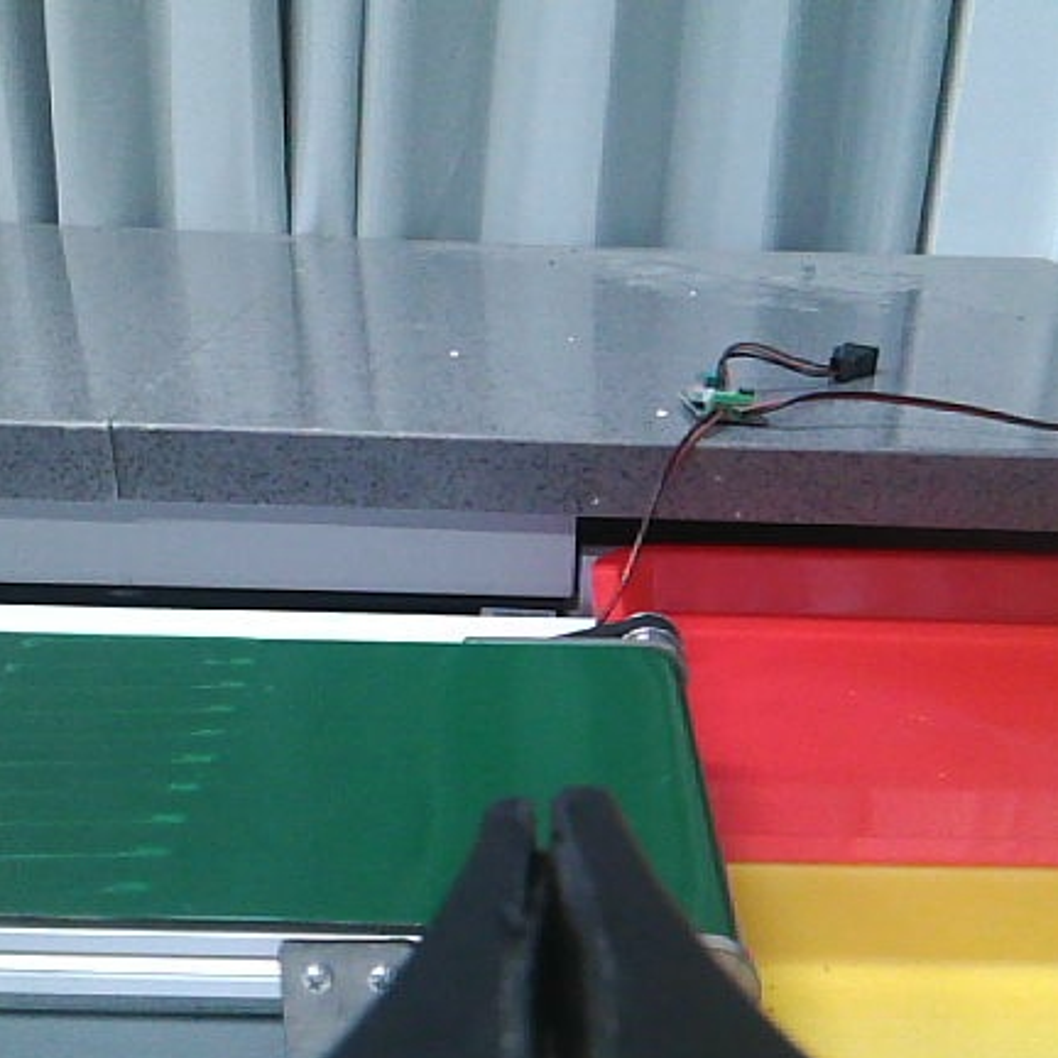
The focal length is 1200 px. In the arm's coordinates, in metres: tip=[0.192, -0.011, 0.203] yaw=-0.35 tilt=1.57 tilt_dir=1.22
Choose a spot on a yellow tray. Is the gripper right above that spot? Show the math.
Yellow tray: pixel (1034, 1005)
Going straight down, the gripper lands: below the image
Gap right in the image ≈ 0.145 m
Gap up in the image ≈ 0.197 m
Image right, in the arm's axes = (cos(yaw), sin(yaw)) = (cos(-0.35), sin(-0.35)) = (0.939, -0.343)
Image up, in the arm's axes = (-sin(yaw), cos(yaw)) = (0.343, 0.939)
Move = gap right * image right + gap up * image up = 0.145 * (0.939, -0.343) + 0.197 * (0.343, 0.939) = (0.204, 0.135) m
Goal = tip + move = (0.192, -0.011) + (0.204, 0.135) = (0.396, 0.124) m
Distance to move = sqrt(0.204^2 + 0.135^2) = 0.245 m
Lined up (within 0.02 m)? 0.245 >= 0.02, so no
